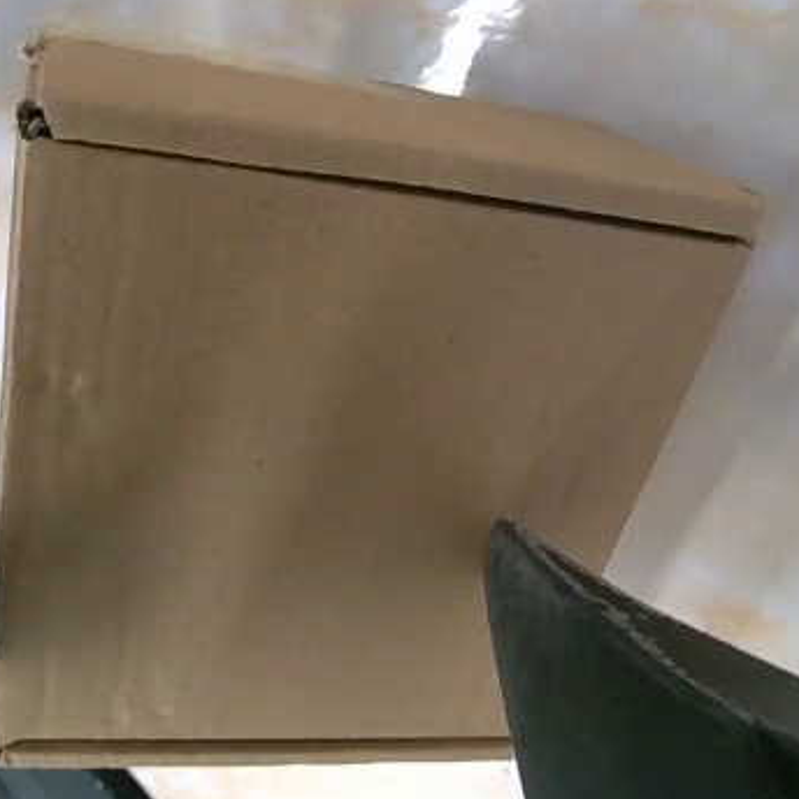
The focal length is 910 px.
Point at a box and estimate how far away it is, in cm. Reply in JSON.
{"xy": [337, 326], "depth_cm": 12.6}
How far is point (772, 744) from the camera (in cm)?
6.8
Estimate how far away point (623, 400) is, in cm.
14.0
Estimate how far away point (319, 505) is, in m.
0.139
